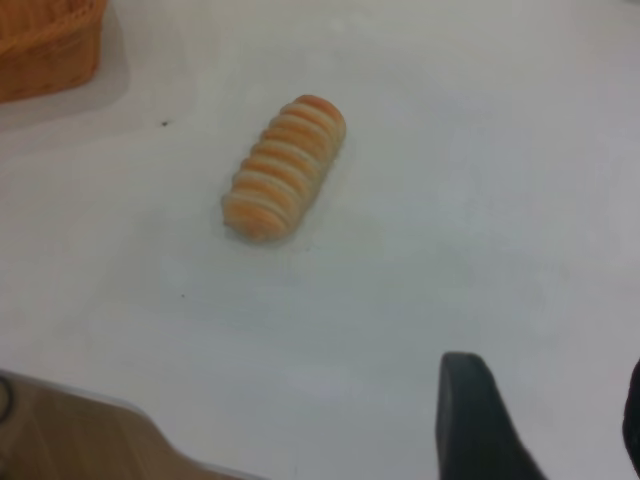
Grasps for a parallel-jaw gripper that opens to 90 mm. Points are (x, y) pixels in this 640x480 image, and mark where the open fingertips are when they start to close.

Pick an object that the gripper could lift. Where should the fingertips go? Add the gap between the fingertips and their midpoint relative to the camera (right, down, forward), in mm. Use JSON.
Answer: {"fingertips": [[243, 155], [332, 191]], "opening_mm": 83, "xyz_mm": [-23, -61, 512]}

